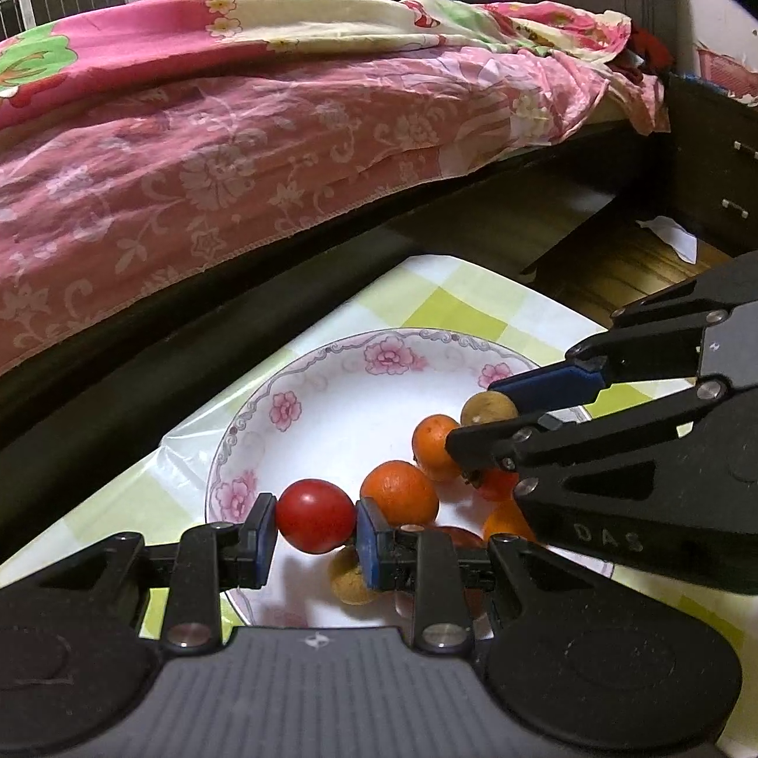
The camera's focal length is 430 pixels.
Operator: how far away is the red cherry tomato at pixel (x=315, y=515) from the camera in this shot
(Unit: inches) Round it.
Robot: 6 in from the camera.
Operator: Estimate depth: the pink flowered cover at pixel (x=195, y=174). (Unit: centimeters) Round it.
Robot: About 20 cm.
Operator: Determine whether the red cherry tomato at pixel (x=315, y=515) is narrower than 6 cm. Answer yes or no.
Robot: Yes.
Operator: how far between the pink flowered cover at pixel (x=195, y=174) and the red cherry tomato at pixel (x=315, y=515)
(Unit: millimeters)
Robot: approx 178 mm
